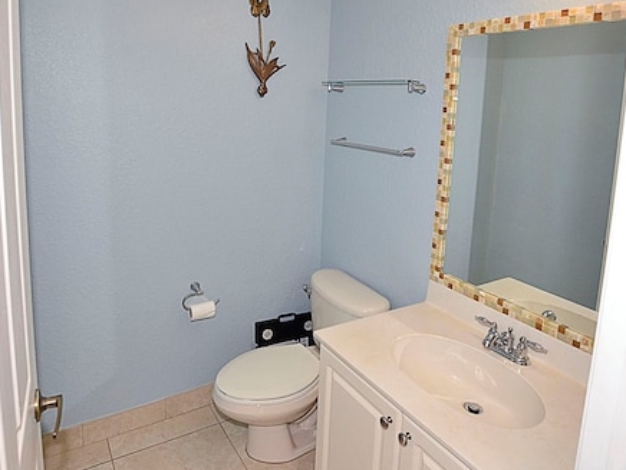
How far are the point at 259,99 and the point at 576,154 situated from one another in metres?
1.45

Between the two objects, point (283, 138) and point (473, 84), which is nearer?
point (473, 84)

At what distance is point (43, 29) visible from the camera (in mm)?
1862

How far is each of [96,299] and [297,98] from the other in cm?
135

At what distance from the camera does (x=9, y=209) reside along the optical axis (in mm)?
733

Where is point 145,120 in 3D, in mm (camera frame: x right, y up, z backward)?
(-729, 502, -2143)

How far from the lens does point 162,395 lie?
250cm

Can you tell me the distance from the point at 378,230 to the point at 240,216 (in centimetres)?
70

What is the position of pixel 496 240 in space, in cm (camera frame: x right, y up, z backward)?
(67, -2, -181)

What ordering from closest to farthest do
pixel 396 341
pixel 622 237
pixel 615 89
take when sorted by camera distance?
1. pixel 622 237
2. pixel 615 89
3. pixel 396 341

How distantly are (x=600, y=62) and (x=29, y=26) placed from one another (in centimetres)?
196

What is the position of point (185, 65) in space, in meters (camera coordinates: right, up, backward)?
(-0.57, 0.76, -2.19)

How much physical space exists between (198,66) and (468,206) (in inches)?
52.3

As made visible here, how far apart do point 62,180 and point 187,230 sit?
582mm

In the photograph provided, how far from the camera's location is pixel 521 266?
172cm

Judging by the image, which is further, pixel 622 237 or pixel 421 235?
pixel 421 235

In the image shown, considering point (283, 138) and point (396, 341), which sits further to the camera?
point (283, 138)

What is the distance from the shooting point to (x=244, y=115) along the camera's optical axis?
238 cm

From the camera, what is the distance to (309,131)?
2.58 meters

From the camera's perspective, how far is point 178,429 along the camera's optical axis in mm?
2450

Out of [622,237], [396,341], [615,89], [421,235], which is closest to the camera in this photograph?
[622,237]

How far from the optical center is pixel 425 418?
135 centimetres

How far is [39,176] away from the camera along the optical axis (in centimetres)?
197
